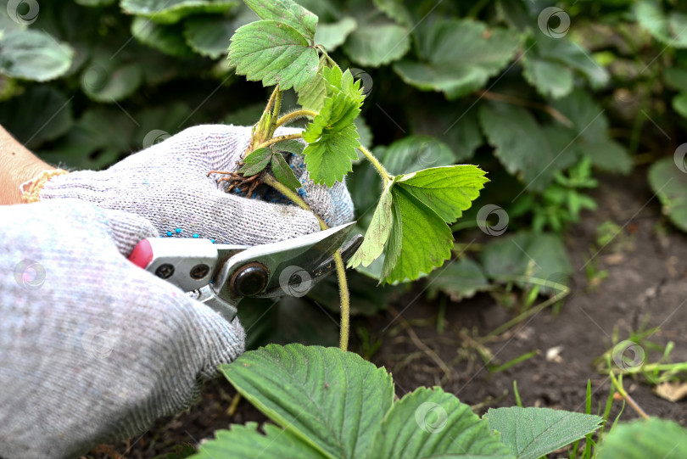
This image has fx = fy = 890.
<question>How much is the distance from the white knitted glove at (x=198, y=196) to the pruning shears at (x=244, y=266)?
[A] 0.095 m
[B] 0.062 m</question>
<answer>B</answer>
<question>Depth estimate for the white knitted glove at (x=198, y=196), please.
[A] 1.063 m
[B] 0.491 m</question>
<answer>B</answer>
